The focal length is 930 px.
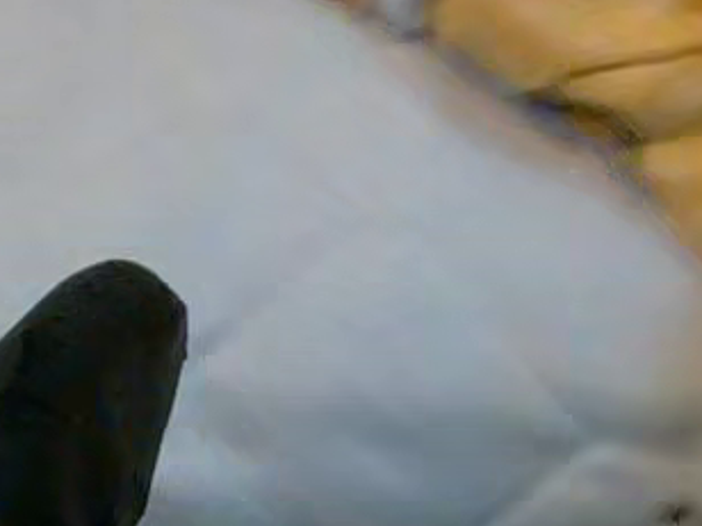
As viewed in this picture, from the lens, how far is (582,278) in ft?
1.042

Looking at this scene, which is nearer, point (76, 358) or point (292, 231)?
point (76, 358)

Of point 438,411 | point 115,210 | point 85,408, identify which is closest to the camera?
point 85,408

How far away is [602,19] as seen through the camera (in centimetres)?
33.8

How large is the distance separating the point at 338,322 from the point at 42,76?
22.8 cm

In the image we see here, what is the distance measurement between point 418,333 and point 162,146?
15.2cm

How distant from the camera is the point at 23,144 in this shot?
43.6 centimetres

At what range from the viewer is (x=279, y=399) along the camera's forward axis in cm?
34.0

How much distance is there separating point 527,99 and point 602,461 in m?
0.145

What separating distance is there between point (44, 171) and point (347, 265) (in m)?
0.157

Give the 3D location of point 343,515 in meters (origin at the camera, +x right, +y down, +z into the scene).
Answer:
(-0.002, 0.092, 0.341)

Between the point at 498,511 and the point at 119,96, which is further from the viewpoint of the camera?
the point at 119,96

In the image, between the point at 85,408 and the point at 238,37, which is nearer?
the point at 85,408

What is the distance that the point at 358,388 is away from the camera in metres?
0.332

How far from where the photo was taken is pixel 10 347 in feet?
0.274

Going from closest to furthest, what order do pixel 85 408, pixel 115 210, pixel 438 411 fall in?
pixel 85 408
pixel 438 411
pixel 115 210

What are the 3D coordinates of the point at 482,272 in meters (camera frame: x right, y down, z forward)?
(0.047, 0.003, 0.329)

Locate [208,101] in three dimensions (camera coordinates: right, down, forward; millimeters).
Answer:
(-63, -72, 420)

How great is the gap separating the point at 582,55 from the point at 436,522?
0.178 meters

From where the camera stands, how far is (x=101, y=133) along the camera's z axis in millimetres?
426

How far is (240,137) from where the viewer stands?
399mm

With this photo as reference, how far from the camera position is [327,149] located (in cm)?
38.0
